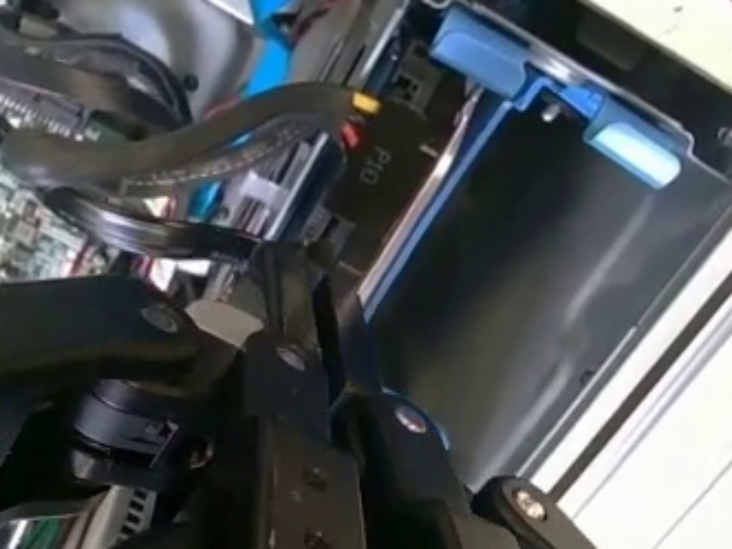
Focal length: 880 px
Prompt: Is the spot at pixel (x=153, y=536) less than 0.039m out from the lens?
1: No
2: Yes
Response: 1

Prompt: From the camera, how far is the spot at pixel (x=208, y=69)?
1: 0.106m
2: 0.150m
3: 0.213m
4: 0.302m
Response: 4

Prompt: Can you tell if the spot at pixel (x=126, y=320) is more than 0.05m away from the camera?
1: No
2: Yes
Response: 2

Prompt: Calculate the distance from the spot at pixel (x=561, y=311) to the spot at pixel (x=153, y=536).
1: 0.049m
2: 0.084m
3: 0.142m
Response: 3

Prompt: Tell me if the spot at pixel (x=561, y=311) is beyond 0.3m from the camera.
1: No
2: Yes
Response: 1

Prompt: Which object, the spot at pixel (x=534, y=100) or the spot at pixel (x=600, y=140), has more distance to the camera?
1: the spot at pixel (x=534, y=100)
2: the spot at pixel (x=600, y=140)
Response: 1

Prompt: Depth estimate for the spot at pixel (x=620, y=362), please.
1: 0.359m
2: 0.080m
3: 0.170m
4: 0.038m
Response: 3

